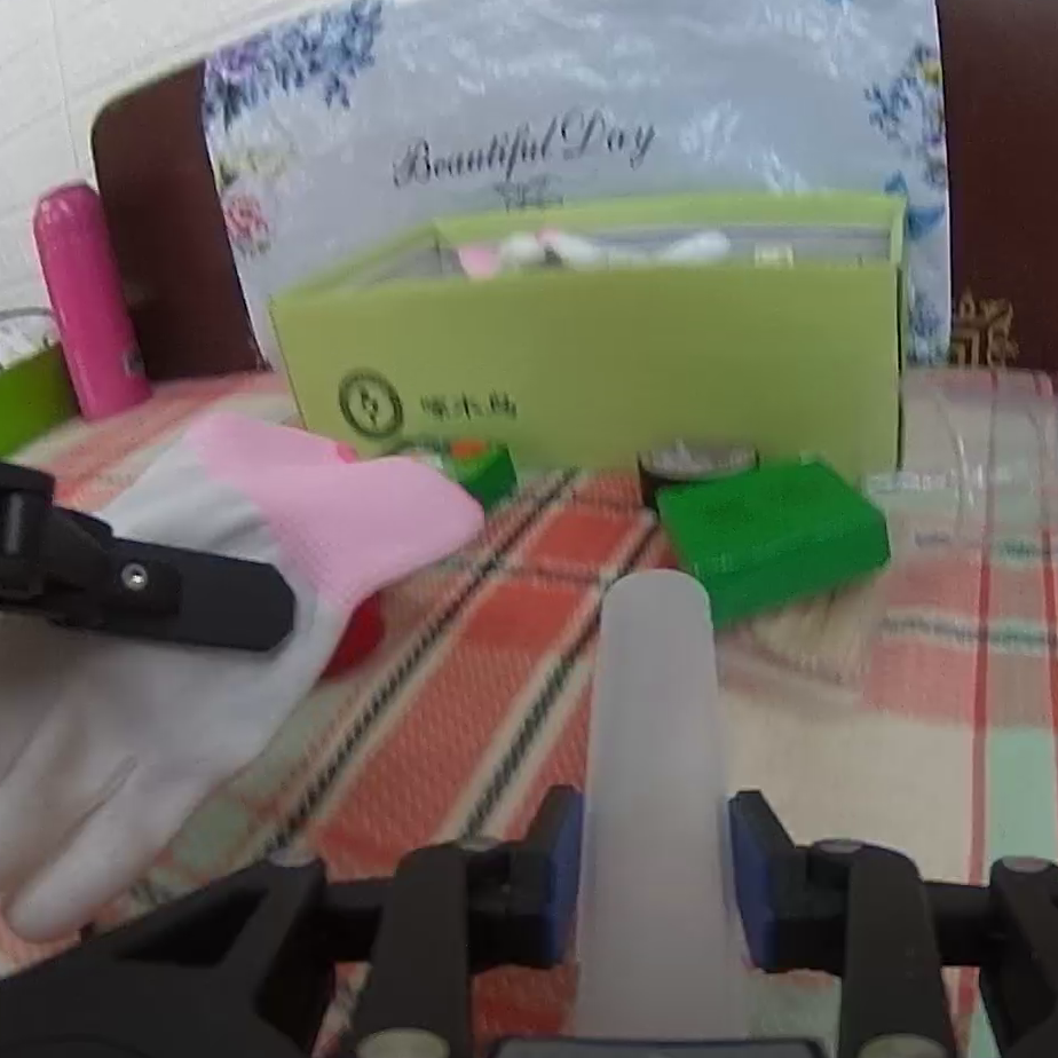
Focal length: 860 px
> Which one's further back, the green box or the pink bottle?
the pink bottle
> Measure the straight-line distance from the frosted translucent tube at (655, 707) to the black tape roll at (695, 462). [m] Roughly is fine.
approximately 0.18 m
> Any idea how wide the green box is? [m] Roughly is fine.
approximately 0.06 m
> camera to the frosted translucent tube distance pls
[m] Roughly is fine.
approximately 0.15 m
